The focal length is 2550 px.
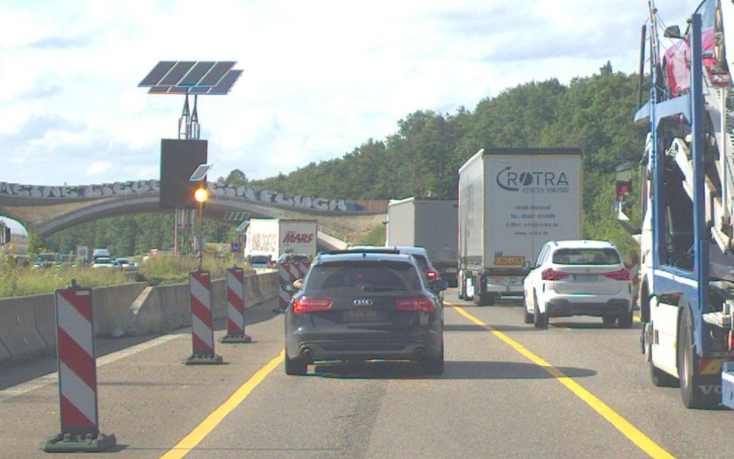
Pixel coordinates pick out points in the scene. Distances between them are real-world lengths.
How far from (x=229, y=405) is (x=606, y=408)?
357 centimetres

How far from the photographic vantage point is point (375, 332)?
28596 mm

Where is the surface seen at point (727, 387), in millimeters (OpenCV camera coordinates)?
(3187, 1390, 22415)

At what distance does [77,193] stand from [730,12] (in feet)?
20.0

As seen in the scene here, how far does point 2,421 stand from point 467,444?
4.71 metres

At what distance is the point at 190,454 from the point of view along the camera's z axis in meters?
18.5

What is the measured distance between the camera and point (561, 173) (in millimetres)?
64825

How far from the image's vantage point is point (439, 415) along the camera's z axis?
22.7 metres

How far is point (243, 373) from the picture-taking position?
2983 cm

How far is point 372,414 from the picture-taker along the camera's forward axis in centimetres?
2275

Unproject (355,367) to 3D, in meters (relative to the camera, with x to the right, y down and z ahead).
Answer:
(-0.13, 1.68, 31.21)

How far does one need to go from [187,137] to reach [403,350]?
48.2 m

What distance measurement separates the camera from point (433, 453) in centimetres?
1865

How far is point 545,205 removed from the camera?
6478cm

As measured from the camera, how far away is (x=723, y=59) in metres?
21.8

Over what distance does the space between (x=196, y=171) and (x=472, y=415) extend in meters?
54.1

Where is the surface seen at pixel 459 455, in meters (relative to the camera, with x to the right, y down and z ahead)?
(0.66, 1.61, 18.24)
